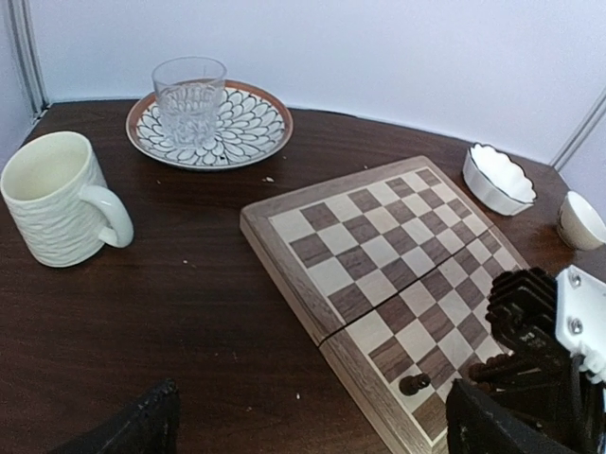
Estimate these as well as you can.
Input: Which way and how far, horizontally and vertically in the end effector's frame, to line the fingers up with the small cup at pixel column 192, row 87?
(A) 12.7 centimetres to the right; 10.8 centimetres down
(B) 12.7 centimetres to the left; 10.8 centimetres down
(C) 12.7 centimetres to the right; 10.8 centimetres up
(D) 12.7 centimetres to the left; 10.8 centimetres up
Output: D
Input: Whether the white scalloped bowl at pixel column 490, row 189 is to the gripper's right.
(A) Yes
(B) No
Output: A
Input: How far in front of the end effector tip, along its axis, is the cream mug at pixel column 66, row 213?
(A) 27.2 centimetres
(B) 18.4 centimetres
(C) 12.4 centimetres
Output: C
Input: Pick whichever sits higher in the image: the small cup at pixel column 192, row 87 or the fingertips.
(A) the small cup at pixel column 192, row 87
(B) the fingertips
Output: A
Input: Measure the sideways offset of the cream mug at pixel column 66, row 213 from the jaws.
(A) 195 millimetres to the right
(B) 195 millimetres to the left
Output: B
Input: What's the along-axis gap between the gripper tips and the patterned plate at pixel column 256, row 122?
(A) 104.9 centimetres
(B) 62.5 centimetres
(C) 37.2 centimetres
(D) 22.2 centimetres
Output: C
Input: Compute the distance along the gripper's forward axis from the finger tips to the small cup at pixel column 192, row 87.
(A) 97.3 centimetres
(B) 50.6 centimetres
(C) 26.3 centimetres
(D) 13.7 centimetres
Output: C
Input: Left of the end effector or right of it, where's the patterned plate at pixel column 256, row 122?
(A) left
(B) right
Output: A
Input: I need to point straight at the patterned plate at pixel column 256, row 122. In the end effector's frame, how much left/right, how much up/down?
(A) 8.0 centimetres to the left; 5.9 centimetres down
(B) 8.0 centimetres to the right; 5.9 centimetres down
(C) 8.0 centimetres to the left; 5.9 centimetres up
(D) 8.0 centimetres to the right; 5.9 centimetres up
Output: C
